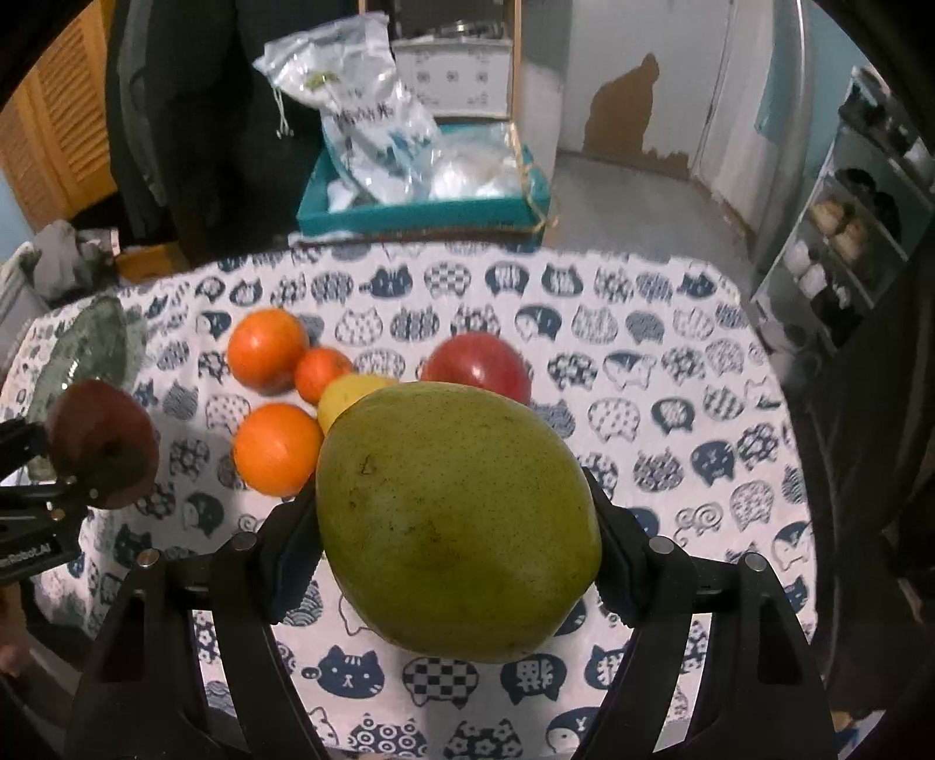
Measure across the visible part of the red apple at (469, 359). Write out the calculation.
Real span ≈ 5.8 cm
Endpoints: (434, 351), (527, 373)
Span in the image = √((527 − 434)² + (373 − 351)²) = 96 px
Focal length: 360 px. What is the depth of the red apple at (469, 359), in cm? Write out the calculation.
Distance = focal length × real span / span in the image = 360 × 5.8 / 96 = 21.8 cm
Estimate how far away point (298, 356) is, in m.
0.244
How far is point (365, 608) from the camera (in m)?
0.067
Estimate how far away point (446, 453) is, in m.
0.068
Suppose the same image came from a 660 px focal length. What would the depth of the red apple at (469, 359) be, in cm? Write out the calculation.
Distance = focal length × real span / span in the image = 660 × 5.8 / 96 = 39.9 cm
